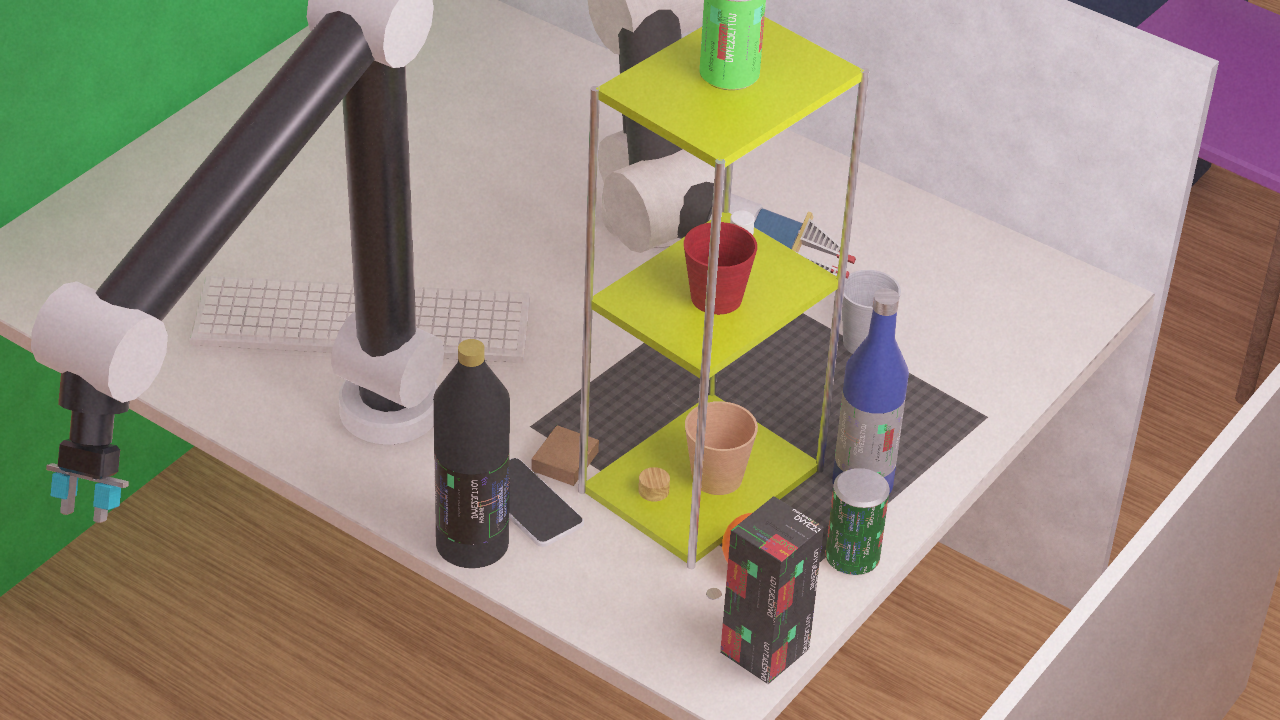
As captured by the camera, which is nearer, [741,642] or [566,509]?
[741,642]

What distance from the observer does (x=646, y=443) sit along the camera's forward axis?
3.311m

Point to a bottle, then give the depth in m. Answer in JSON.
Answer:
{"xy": [471, 461], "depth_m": 3.037}

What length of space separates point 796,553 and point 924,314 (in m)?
0.711

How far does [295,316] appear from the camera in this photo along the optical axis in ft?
11.360

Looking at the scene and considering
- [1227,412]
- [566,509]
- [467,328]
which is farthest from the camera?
[1227,412]

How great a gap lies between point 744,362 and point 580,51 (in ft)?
2.417

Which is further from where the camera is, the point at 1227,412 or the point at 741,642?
the point at 1227,412

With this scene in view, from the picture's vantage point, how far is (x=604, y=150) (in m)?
3.597

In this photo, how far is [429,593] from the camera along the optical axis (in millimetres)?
3997

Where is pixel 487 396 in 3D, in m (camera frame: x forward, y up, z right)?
(2.999, -0.041, -0.173)

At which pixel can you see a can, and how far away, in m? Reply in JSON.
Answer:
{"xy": [857, 521], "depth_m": 3.103}

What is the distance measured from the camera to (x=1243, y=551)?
3.502 metres

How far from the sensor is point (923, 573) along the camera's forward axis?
13.350 feet

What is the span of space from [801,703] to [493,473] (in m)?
0.968

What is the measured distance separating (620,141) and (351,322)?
50.1 cm

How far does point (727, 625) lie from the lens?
3028mm

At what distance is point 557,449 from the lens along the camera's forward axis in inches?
129.21

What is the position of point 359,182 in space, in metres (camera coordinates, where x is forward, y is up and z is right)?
(3.067, 0.206, -0.326)
